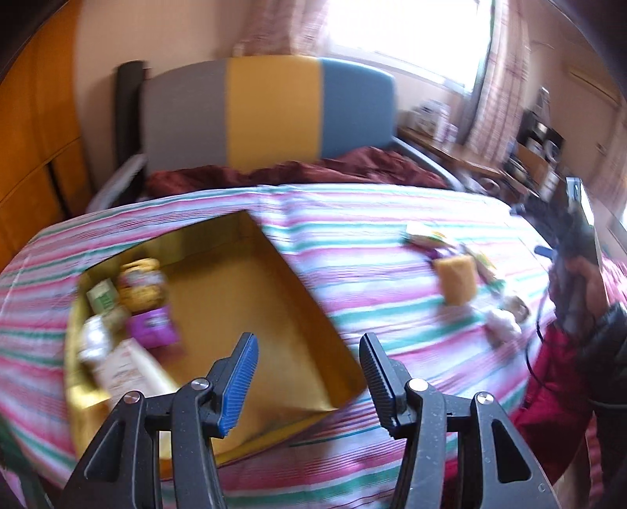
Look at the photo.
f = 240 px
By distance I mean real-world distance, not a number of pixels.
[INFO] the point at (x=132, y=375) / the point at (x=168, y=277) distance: 6.7 inches.
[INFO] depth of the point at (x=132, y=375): 5.7 inches.
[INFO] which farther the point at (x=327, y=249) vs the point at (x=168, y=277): The point at (x=327, y=249).
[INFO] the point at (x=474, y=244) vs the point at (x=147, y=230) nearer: The point at (x=147, y=230).
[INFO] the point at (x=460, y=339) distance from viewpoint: 10.0 inches.
